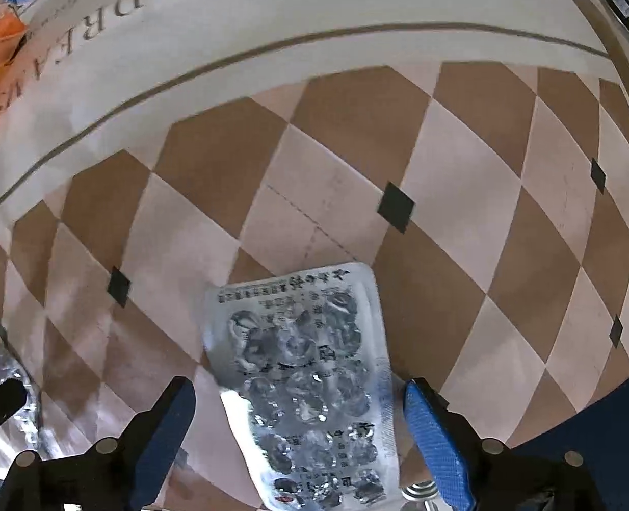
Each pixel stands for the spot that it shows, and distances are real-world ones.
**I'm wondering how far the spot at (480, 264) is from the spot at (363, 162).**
The spot at (480, 264) lies at a distance from the spot at (363, 162) of about 151 millimetres.

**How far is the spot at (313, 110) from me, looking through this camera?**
The distance between the lens and the spot at (313, 110) is 295 millimetres.

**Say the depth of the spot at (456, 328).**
Looking through the camera, the spot at (456, 328) is about 285 millimetres away.

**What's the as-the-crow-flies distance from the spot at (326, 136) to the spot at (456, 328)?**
Measured point to point, the spot at (326, 136) and the spot at (456, 328) are 225 millimetres apart.

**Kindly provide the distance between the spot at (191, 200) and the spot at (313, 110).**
Going straight from the spot at (191, 200) to the spot at (313, 110) covers 150 millimetres.

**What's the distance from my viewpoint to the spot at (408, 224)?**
The range from the camera to the spot at (408, 224) is 288 millimetres.

